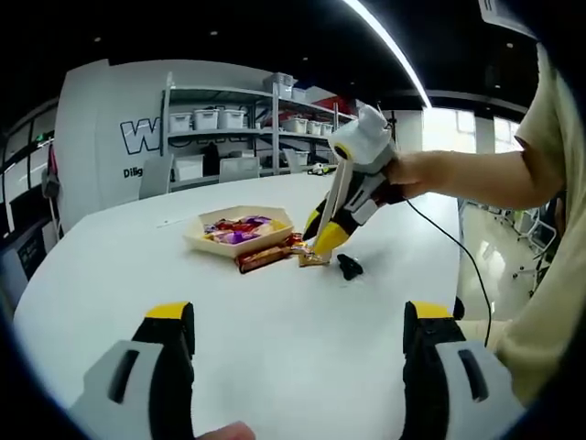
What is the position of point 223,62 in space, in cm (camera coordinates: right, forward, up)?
(-119.7, 220.5, 256.8)

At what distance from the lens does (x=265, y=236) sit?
0.943 ft

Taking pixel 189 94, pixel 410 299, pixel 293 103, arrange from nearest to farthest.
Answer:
pixel 410 299, pixel 189 94, pixel 293 103

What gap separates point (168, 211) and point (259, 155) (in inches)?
104.08

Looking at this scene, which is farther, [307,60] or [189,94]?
[307,60]

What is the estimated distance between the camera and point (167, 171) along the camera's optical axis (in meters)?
1.23

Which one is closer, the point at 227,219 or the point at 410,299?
the point at 410,299

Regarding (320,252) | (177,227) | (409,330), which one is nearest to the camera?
(409,330)

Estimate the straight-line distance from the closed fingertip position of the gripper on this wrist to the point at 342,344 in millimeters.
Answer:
74

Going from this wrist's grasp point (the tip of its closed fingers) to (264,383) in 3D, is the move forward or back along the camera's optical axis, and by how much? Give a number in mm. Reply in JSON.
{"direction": "back", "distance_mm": 19}

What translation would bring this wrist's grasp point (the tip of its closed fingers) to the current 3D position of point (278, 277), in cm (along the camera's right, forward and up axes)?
(-2.2, 12.0, -2.3)

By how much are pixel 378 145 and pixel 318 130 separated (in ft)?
10.89

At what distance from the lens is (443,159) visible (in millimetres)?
203

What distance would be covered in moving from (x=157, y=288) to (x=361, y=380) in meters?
0.26

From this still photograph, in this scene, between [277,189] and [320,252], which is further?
[277,189]

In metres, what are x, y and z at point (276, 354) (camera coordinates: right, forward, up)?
(-0.018, 0.134, -0.112)

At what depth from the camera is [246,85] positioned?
259.6 centimetres

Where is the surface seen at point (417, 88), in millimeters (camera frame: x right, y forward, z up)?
(2846, 3104, 3114)

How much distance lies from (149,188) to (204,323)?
1624mm

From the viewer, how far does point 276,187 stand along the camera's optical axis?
2.981 feet

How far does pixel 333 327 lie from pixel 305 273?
9.9 centimetres

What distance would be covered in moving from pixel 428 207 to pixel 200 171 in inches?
87.93

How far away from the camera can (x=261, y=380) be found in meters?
0.11

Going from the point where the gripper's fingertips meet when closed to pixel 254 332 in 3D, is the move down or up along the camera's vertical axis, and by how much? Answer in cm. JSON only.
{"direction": "down", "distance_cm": 5.3}

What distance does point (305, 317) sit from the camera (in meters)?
0.18

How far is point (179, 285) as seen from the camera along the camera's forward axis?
211 millimetres

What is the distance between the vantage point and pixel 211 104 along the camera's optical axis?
220.9 cm
